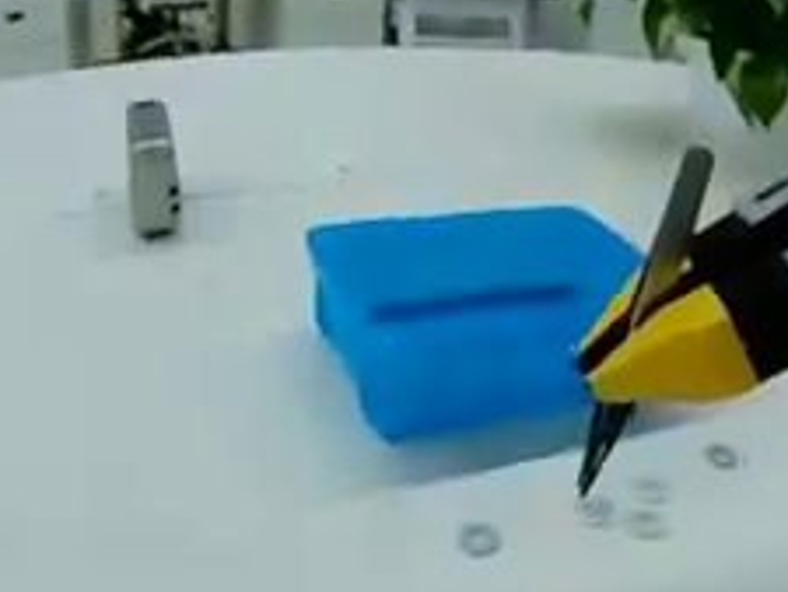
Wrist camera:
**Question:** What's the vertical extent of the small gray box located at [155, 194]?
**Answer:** 2.8 in

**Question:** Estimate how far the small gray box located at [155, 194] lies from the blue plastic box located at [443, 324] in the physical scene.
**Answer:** 8.4 in

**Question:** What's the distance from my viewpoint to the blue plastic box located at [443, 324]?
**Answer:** 15.7 in

